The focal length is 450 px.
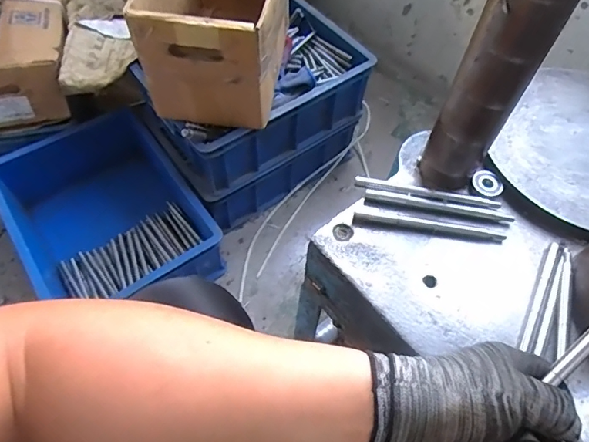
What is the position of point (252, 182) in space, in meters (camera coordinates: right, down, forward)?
(-0.083, -0.078, 0.900)

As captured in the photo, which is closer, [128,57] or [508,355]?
[508,355]

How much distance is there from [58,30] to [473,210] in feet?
2.97

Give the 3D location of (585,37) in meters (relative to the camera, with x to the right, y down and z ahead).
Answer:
(0.586, -0.369, 0.858)

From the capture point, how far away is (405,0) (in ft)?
3.70

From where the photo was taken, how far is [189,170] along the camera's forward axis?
88.5 centimetres

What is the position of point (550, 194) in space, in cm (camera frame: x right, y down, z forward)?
(28.6, -3.0, 49.1)

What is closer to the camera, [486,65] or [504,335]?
[486,65]

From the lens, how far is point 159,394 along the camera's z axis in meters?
0.29

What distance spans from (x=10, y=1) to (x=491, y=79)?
1.03 m

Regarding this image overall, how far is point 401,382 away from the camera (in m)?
0.29

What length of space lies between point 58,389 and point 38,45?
84.0cm

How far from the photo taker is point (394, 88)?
119.0 centimetres

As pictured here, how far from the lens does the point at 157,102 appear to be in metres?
0.74

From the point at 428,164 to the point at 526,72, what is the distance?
0.16m

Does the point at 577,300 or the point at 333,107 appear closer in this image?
the point at 577,300

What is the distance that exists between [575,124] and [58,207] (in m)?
0.99

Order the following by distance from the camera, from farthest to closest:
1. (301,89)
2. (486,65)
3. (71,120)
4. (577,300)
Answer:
(71,120)
(301,89)
(577,300)
(486,65)

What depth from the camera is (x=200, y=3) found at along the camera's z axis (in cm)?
87.5

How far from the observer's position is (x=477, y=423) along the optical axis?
10.93 inches

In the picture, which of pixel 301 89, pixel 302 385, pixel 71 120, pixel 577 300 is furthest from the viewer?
pixel 71 120

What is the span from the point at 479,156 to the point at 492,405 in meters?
0.28

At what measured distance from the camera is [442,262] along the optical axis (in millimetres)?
468
